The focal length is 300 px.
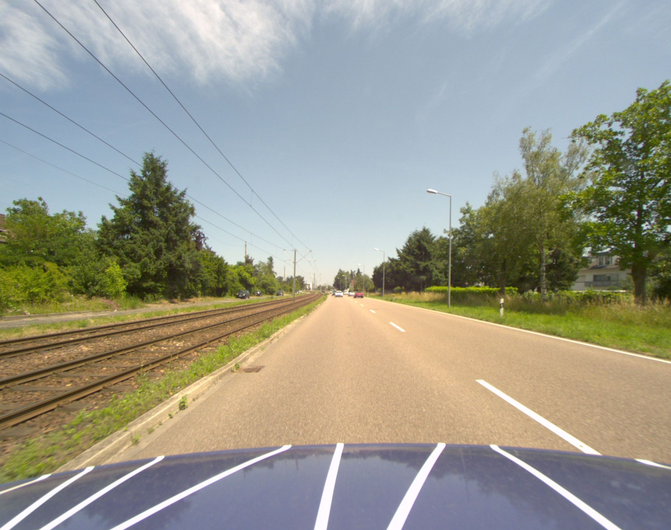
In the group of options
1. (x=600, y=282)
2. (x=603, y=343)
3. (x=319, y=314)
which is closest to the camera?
(x=603, y=343)

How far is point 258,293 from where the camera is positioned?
66708mm

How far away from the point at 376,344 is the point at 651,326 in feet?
33.1

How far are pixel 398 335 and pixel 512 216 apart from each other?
15.7 metres

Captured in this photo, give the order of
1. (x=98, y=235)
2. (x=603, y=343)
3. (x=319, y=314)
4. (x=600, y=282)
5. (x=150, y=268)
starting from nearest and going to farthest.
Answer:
(x=603, y=343), (x=319, y=314), (x=150, y=268), (x=98, y=235), (x=600, y=282)

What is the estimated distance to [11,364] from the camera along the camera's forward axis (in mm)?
6507

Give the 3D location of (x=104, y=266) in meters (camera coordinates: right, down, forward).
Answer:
(-17.63, 0.22, 23.31)

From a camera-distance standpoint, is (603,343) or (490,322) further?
(490,322)

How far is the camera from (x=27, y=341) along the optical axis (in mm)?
8946

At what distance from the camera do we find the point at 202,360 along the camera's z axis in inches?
279

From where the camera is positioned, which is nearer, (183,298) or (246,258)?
(183,298)

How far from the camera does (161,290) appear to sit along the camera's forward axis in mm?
29516

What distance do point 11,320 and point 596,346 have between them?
24.1 m

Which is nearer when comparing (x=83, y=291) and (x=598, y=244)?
(x=598, y=244)

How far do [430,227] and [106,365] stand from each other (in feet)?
213

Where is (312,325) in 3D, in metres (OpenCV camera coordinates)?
(-1.08, 2.92, 13.94)

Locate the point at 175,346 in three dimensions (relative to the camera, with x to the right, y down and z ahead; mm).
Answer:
(-4760, 2458, 8817)

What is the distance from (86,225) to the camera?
36.4m

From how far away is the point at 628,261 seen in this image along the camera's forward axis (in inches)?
582

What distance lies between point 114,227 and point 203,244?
2389 cm

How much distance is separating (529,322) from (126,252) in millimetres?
31717

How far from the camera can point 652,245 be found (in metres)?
14.3

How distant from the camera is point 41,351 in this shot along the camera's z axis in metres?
8.01
